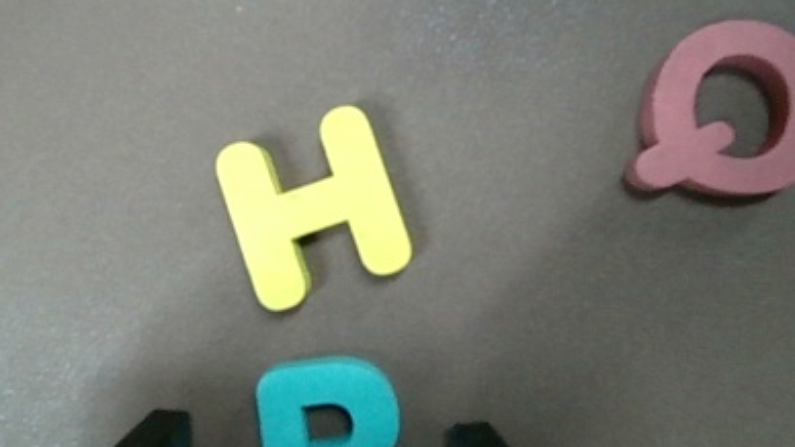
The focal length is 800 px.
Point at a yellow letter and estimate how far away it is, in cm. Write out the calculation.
Position in the image: (273, 218)
Endpoints: (235, 234), (387, 183)
Size in pixels = √((387 - 235)² + (234 - 183)²) = 160 px
Actual size ≈ 2.9 cm
Depth = focal length × actual size / size in pixels = 800 × 2.9 / 160 = 14.5 cm
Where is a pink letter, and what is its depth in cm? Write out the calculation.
Position in the image: (683, 152)
Endpoints: (725, 195), (738, 22)
Size in pixels = √((738 - 725)² + (195 - 22)²) = 173 px
Actual size ≈ 3.1 cm
Depth = focal length × actual size / size in pixels = 800 × 3.1 / 173 = 14.3 cm
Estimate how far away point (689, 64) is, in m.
0.143
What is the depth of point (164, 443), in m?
0.141
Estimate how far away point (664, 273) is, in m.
0.148
